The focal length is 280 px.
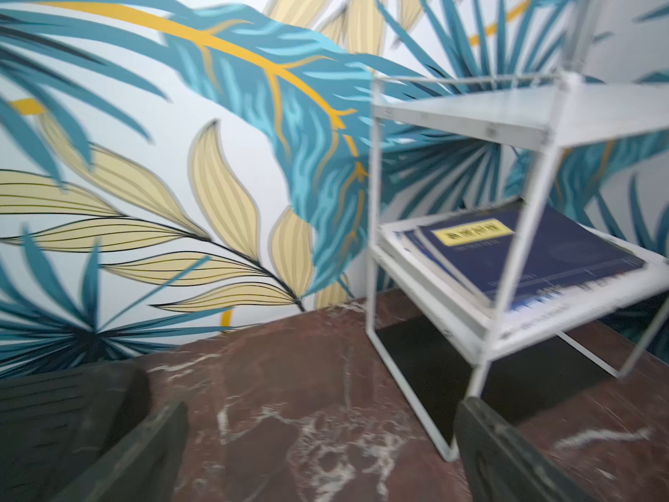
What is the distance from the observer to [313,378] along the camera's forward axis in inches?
17.16

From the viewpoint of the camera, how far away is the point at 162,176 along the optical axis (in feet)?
1.296

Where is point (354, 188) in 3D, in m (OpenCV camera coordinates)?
(0.034, -0.106, 0.512)

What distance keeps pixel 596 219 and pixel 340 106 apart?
1.723ft

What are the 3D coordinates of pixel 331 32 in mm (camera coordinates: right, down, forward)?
(-5, -291, 399)

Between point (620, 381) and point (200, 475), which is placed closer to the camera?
point (200, 475)

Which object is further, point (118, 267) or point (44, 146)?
point (118, 267)

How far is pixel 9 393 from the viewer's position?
33.5cm

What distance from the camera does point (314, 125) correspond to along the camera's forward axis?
442 mm

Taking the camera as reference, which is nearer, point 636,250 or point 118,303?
point 636,250

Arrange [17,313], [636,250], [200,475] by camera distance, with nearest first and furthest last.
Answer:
[200,475] < [636,250] < [17,313]

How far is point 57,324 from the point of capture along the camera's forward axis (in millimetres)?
425

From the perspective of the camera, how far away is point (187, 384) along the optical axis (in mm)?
428

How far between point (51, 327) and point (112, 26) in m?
0.422

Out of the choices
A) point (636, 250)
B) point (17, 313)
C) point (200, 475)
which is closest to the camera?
point (200, 475)

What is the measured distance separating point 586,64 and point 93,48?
769 millimetres

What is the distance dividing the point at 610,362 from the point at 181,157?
2.317ft

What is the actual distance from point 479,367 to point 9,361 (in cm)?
67.3

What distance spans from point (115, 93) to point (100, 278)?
256 mm

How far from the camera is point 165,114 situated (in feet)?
1.203

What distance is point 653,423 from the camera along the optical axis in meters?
0.377

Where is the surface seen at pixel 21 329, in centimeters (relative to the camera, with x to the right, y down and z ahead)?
(-48.5, 11.5, 41.0)

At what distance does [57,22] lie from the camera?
0.296 meters
